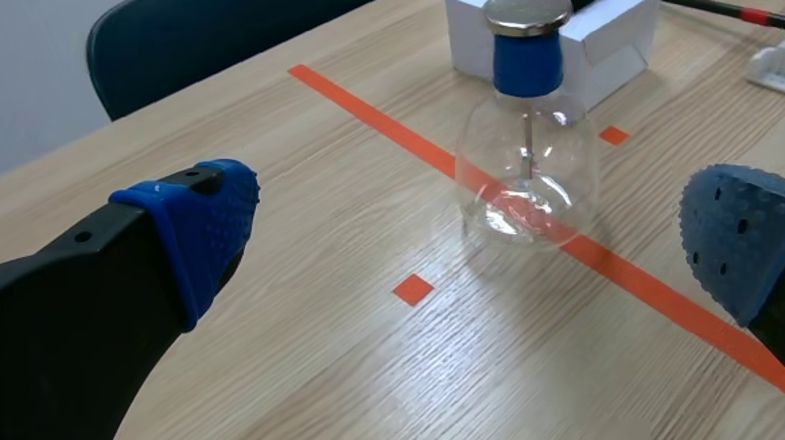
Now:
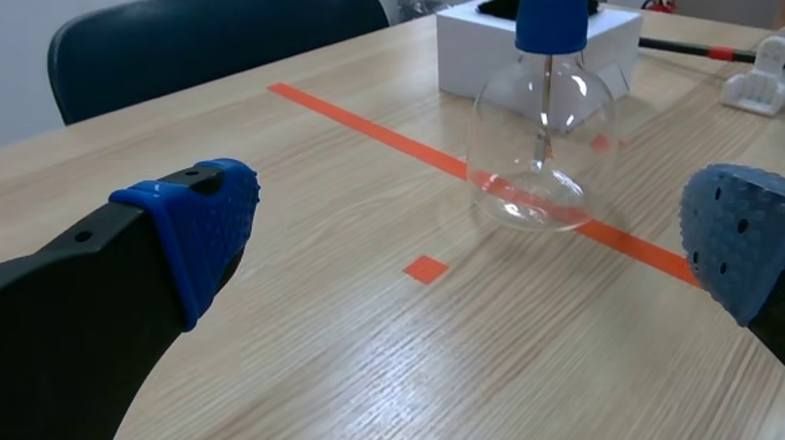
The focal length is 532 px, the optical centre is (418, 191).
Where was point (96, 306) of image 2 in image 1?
on the gripper
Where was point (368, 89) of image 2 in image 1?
[383, 70]
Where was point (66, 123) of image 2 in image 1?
[111, 119]
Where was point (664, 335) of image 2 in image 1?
[620, 368]
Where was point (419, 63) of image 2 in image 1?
[437, 33]
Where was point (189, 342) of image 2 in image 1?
[210, 361]
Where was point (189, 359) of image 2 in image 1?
[210, 378]
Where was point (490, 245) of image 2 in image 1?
[476, 263]
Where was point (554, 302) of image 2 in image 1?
[524, 328]
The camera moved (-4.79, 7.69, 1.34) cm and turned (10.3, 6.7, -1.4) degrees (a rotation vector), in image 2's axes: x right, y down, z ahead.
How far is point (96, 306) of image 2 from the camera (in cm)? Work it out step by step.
Same point in image 1: it moves with the camera, so can't triangulate
Depth by eye ≈ 7.1 cm
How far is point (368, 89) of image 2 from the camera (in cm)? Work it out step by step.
Same point in image 1: (383, 70)
Lens distortion: small
With the camera's turn undone = (383, 70) rotated by (-10.3, -6.7, 1.4) degrees = (323, 165)
Parallax in y = 165 - 89 = 76 px
Pixels from centre = 165 - 191 = -26 px
Depth = (focal length × move down - pixels from centre × move ahead) / parallax = (532 × 7.69 - (-26) × 1.34) / 76 = (4091.08 - (-34.84)) / 76 = 4125.92 / 76 = 54.3 cm
